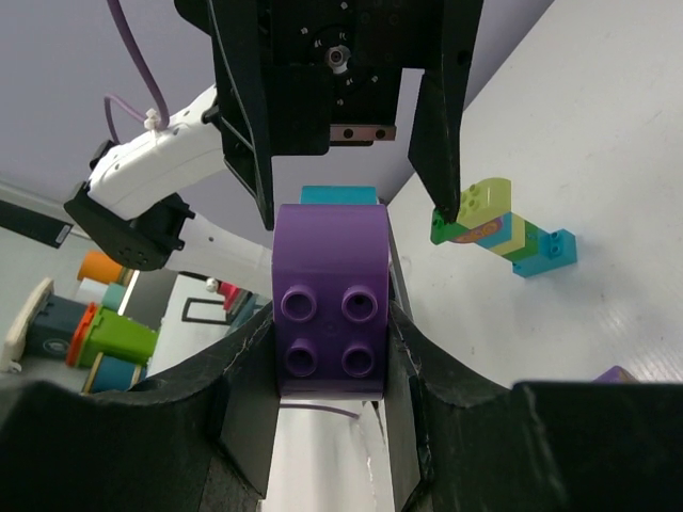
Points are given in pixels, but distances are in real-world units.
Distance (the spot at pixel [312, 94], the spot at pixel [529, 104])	442 millimeters
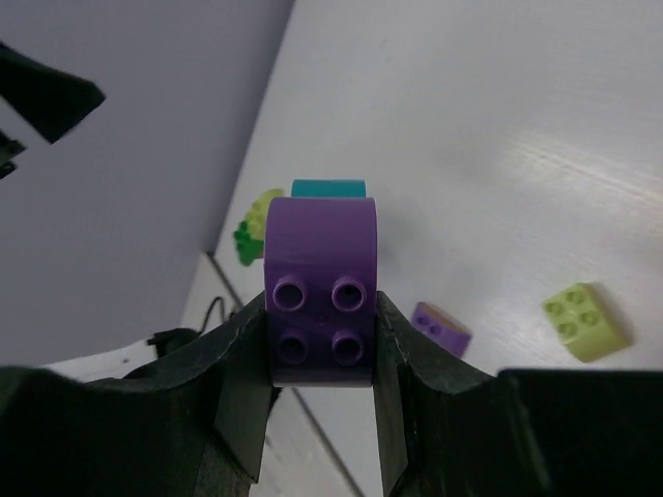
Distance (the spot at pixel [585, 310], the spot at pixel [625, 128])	128 millimeters
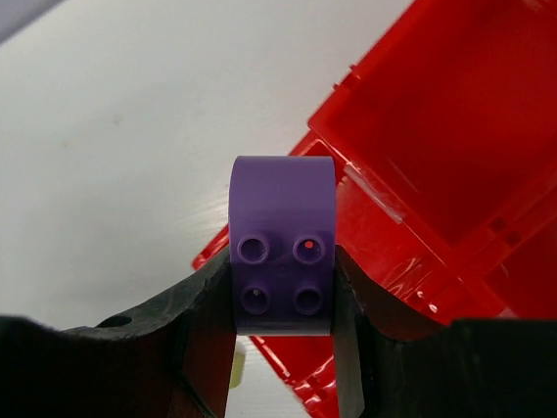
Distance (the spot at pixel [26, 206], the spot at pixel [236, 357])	327 millimeters
